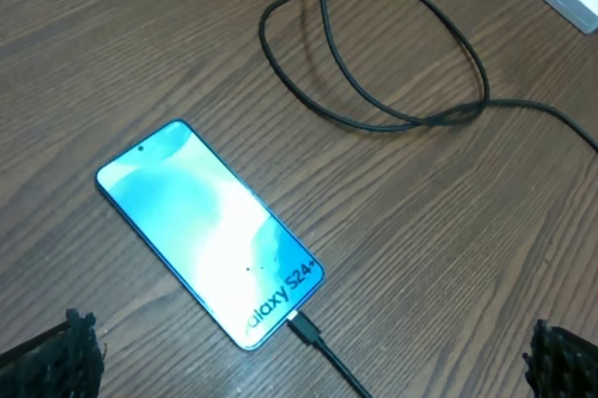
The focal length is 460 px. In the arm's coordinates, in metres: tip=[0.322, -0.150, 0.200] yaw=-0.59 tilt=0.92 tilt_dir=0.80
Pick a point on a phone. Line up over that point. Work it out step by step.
Phone: pixel (241, 262)
Spot straight below the gripper: (241, 379)
Error right in the picture ~ -0.005 m
Error up in the picture ~ 0.071 m
Picture right, in the arm's axes = (cos(yaw), sin(yaw)) = (cos(-0.59), sin(-0.59)) = (0.831, -0.556)
Picture up, in the arm's axes = (-sin(yaw), cos(yaw)) = (0.556, 0.831)
Move = error right * picture right + error up * picture up = -0.005 * (0.831, -0.556) + 0.071 * (0.556, 0.831) = (0.035, 0.062) m
New position = tip + move = (0.322, -0.150) + (0.035, 0.062) = (0.357, -0.088) m
Length of the move = sqrt(0.035**2 + 0.062**2) = 0.071 m
Lined up to begin with (within 0.02 m)? 0.071 >= 0.02, so no
